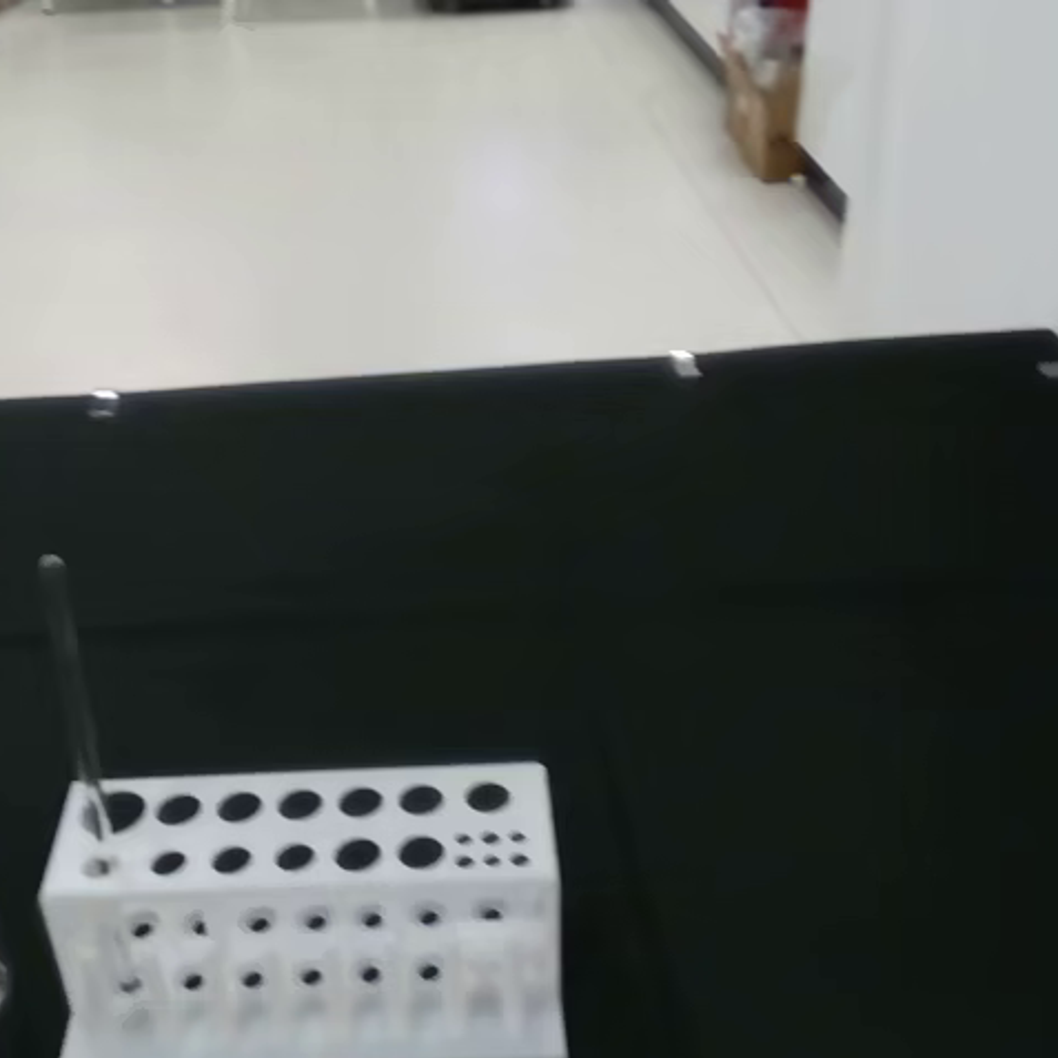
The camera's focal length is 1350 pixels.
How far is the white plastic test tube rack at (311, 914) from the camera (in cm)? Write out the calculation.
Actual size ~ 22.9 cm
Opposite edges: (48, 931), (560, 911)
Size in pixels = sqrt((560 - 48)**2 + (931 - 911)**2) = 512 px
Distance = focal length * actual size / size in pixels = 1350 * 22.9 / 512 = 60.4 cm
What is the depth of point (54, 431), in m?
1.12
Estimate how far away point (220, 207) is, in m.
3.62
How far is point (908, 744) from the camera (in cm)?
78.8
